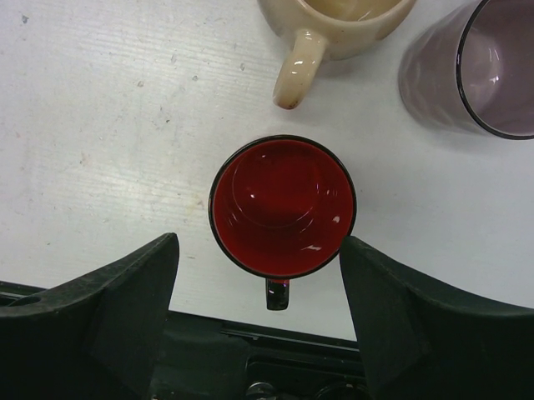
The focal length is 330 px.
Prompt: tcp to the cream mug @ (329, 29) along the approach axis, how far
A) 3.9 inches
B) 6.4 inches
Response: A

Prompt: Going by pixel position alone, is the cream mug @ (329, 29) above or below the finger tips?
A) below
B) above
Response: B

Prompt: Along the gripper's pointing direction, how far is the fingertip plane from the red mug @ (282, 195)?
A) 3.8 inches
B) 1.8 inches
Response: A

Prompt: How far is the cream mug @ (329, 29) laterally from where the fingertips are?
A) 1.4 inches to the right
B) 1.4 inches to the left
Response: A

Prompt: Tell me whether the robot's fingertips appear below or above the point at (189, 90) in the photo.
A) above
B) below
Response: B

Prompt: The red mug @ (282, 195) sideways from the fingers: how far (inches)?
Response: 0.7 inches to the right

